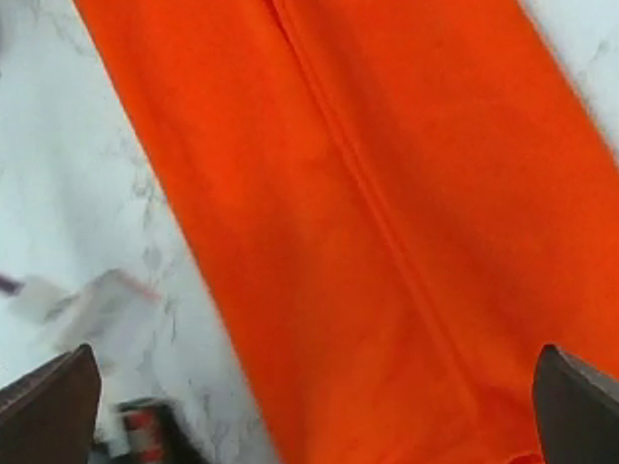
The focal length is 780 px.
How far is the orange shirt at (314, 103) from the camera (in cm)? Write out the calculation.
Actual size ≈ 21.0 cm
Endpoints: (158, 175), (520, 9)
Size in pixels = √((520 − 158)² + (175 − 9)²) = 398 px
Depth = focal length × actual size / size in pixels = 780 × 21.0 / 398 = 41.2 cm
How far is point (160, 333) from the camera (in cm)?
44.4
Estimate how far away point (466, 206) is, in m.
0.372
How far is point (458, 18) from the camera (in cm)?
38.3
